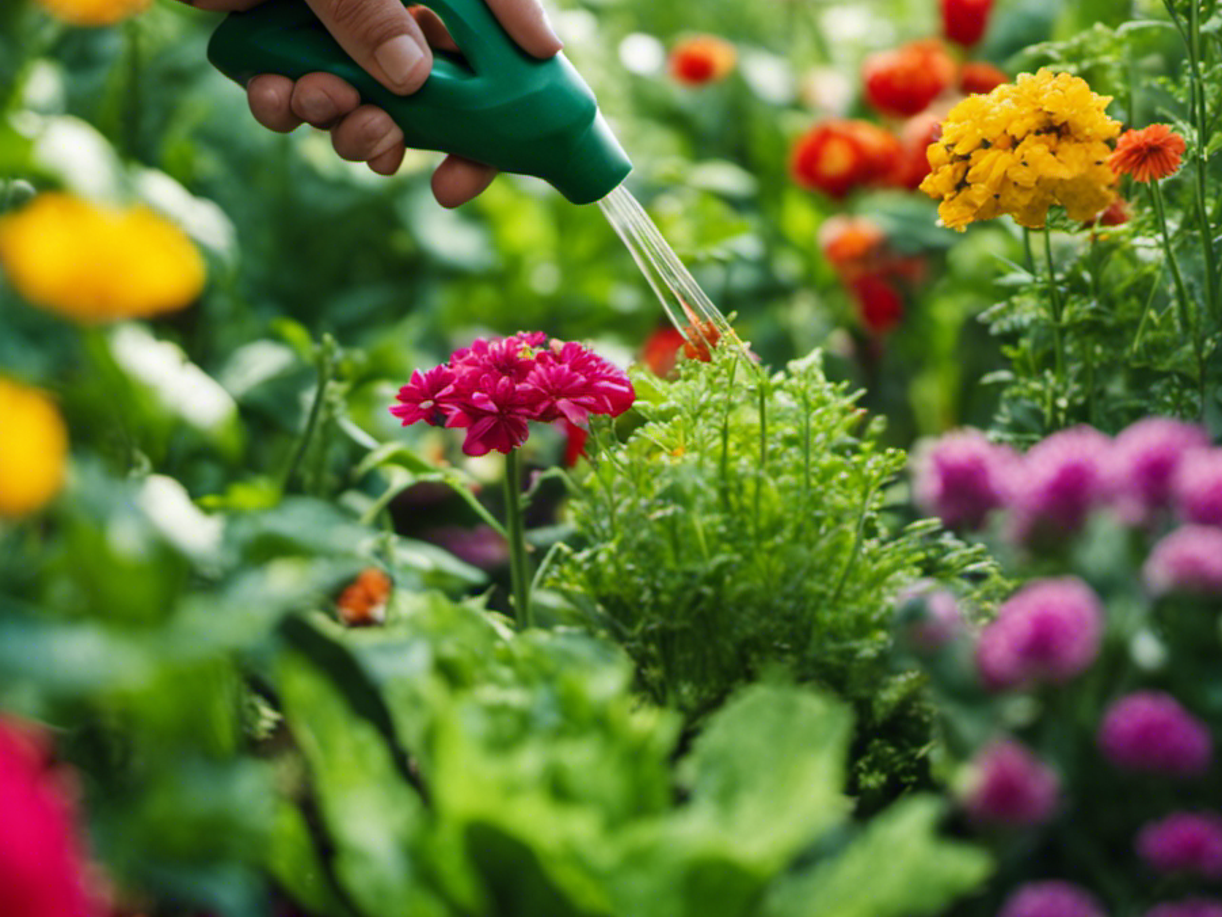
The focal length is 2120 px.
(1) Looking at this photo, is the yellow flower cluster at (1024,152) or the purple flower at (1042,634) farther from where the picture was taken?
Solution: The yellow flower cluster
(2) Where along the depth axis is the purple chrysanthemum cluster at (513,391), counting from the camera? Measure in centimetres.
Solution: 104.3 cm
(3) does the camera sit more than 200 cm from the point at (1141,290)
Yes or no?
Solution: No
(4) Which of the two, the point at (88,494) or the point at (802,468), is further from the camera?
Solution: The point at (802,468)
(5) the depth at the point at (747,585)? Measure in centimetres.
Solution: 99.2 cm
